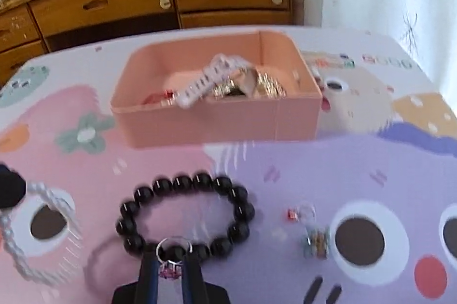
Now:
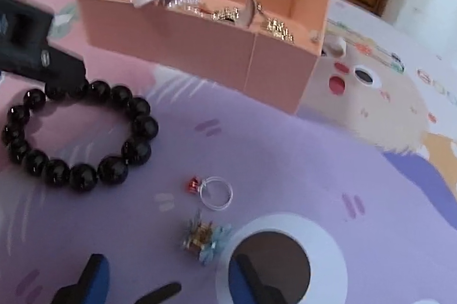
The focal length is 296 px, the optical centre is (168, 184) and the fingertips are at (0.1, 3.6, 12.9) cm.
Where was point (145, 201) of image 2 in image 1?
[269, 240]
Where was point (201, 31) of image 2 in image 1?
[238, 110]
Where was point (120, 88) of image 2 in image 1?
[201, 175]
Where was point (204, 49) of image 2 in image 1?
[242, 121]
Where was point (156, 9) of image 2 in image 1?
[199, 105]
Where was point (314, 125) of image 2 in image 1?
[329, 140]
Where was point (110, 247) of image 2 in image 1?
[267, 279]
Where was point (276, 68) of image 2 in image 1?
[295, 115]
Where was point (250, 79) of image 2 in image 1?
[279, 130]
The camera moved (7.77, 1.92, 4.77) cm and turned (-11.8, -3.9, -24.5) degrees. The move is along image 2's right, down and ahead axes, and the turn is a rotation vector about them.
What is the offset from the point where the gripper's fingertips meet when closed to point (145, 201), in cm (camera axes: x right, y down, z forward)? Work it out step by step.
Match in image 1: (269, 240)
Lens distortion: small
Without the rotation = (269, 240) rotated by (11.8, 3.9, 24.5) degrees = (268, 221)
Disparity in x = 268 − 145 = 123 px
Pixels from centre = 268 − 168 = 100 px
Depth = (focal length × move right − pixels from centre × move ahead) ÷ disparity = (296 × 7.77 − 100 × 4.77) ÷ 123 = (2299.92 − 477) ÷ 123 = 1822.92 ÷ 123 = 14.8 cm
Right of the camera = (x − centre x) × depth ÷ focal length = (145 − 168) × 14.8 ÷ 296 = -1.2 cm
Down from the camera = (y − centre y) × depth ÷ focal length = (201 − 184) × 14.8 ÷ 296 = 0.9 cm
From the fingertips = (right, down, depth) − fingertips = (-1.2, 0.9, 14.8) − (0.1, 3.6, 12.9) = (-1.3, -2.7, 1.9) cm
Is that point where the fingertips would close? no
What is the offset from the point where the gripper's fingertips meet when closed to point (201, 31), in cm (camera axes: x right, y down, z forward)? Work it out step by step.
Match in image 1: (238, 110)
Lens distortion: large, but it has little effect on this depth
Without the rotation = (238, 110) rotated by (11.8, 3.9, 24.5) degrees = (305, 85)
Disparity in x = 305 − 201 = 104 px
Pixels from centre = 305 − 168 = 137 px
Depth = (focal length × move right − pixels from centre × move ahead) ÷ disparity = (296 × 7.77 − 137 × 4.77) ÷ 104 = (2299.92 − 653.49) ÷ 104 = 1646.43 ÷ 104 = 15.8 cm
Right of the camera ≈ 2.0 cm
Down from the camera ≈ -9.0 cm
From the fingertips = (right, down, depth) − fingertips = (2.0, -9.0, 15.8) − (0.1, 3.6, 12.9) = (1.9, -12.6, 2.9) cm
Is that point where the fingertips would close? no
